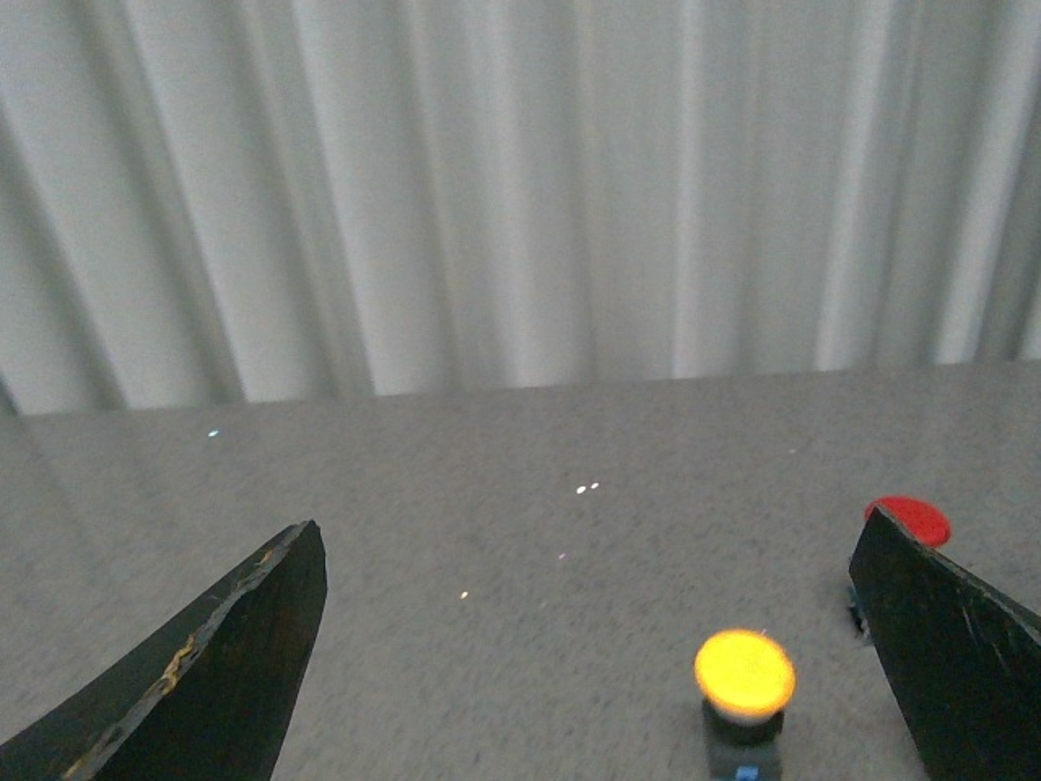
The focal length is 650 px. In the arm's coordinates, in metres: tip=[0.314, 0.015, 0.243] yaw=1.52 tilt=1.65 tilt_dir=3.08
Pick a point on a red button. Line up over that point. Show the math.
Red button: at (923, 519)
Where the gripper would land: below the picture
Offset right in the picture ~ 0.177 m
Offset up in the picture ~ 0.179 m
Picture right, in the arm's axes = (cos(yaw), sin(yaw)) = (cos(1.52), sin(1.52)) = (0.051, 0.999)
Picture up, in the arm's axes = (-sin(yaw), cos(yaw)) = (-0.999, 0.051)
Move = offset right * picture right + offset up * picture up = 0.177 * (0.051, 0.999) + 0.179 * (-0.999, 0.051) = (-0.170, 0.186) m
Goal = tip + move = (0.314, 0.015) + (-0.170, 0.186) = (0.144, 0.201) m
Length of the move = sqrt((-0.170)**2 + 0.186**2) = 0.252 m
Lined up before the move (within 0.02 m)? 0.252 >= 0.02, so no
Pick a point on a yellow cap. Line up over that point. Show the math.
Yellow cap: at (742, 667)
Where the gripper would land: below the picture
Offset right in the picture ~ 0.066 m
Offset up in the picture ~ 0.105 m
Picture right, in the arm's axes = (cos(yaw), sin(yaw)) = (cos(1.52), sin(1.52)) = (0.051, 0.999)
Picture up, in the arm's axes = (-sin(yaw), cos(yaw)) = (-0.999, 0.051)
Move = offset right * picture right + offset up * picture up = 0.066 * (0.051, 0.999) + 0.105 * (-0.999, 0.051) = (-0.102, 0.071) m
Goal = tip + move = (0.314, 0.015) + (-0.102, 0.071) = (0.212, 0.086) m
Length of the move = sqrt((-0.102)**2 + 0.071**2) = 0.124 m
Lined up before the move (within 0.02 m)? 0.124 >= 0.02, so no
